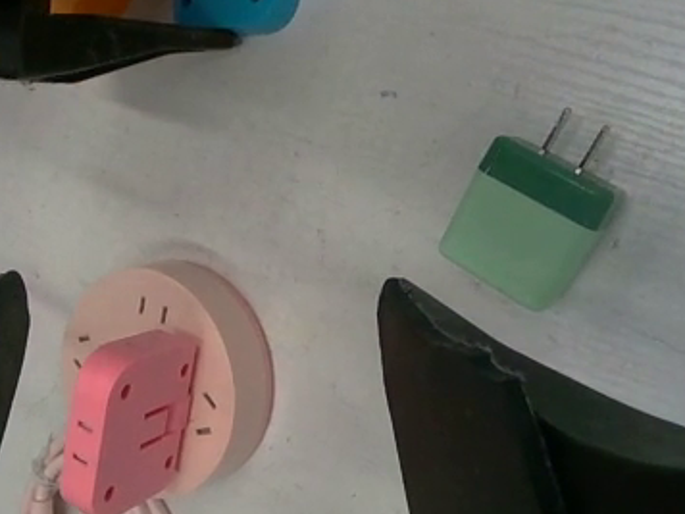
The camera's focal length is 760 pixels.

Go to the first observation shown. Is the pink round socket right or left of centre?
left
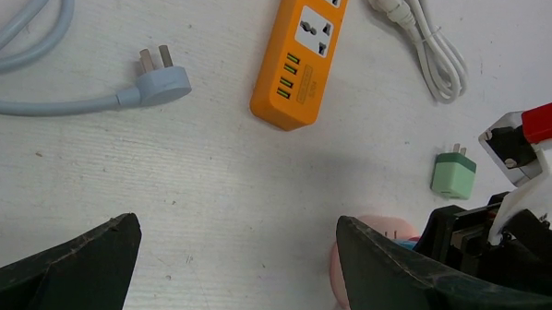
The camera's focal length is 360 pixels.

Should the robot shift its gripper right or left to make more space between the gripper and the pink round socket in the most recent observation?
left
